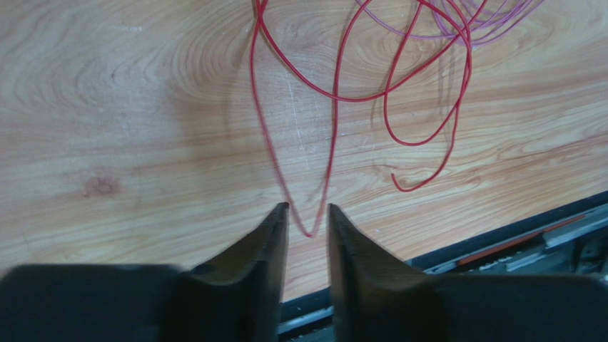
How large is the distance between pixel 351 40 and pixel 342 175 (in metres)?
0.083

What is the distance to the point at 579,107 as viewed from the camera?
10.38 inches

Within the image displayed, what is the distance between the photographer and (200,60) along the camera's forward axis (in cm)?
15.2

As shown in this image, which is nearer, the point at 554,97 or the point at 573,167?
the point at 554,97

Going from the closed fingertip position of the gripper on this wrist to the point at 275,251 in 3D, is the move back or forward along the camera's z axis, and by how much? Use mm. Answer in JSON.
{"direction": "back", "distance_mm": 52}

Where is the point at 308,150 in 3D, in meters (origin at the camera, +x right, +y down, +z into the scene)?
(0.000, -0.014, 0.189)

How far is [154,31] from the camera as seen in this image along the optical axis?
14.1cm

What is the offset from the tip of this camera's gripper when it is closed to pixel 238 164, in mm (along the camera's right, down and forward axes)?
(-39, -24, 28)

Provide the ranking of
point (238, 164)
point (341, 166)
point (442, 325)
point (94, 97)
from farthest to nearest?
1. point (341, 166)
2. point (238, 164)
3. point (94, 97)
4. point (442, 325)

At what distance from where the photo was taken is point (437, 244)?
261 millimetres

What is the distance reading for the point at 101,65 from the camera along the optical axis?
5.47 inches

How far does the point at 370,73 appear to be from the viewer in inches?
7.29

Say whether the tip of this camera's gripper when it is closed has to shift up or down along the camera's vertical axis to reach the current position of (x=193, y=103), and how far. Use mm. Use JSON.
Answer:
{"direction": "up", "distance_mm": 54}

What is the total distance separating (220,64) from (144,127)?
0.049 metres

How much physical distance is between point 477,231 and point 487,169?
2.38 inches

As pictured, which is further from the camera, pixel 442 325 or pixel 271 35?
pixel 271 35

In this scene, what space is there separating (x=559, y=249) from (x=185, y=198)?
0.383 m

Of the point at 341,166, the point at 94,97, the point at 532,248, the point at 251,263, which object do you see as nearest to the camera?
the point at 251,263

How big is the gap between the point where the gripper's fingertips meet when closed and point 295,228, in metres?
0.060

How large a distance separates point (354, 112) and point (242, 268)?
0.138 metres

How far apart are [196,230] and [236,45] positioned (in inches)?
4.20

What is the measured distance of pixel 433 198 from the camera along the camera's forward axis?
9.47 inches

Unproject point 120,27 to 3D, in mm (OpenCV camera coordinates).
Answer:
(-84, -66, 136)

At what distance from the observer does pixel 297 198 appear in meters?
0.198

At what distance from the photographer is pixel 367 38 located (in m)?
0.177

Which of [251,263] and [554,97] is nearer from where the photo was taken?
[251,263]

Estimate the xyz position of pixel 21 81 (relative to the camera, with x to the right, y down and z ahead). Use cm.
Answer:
(-12.4, -4.0, 13.1)
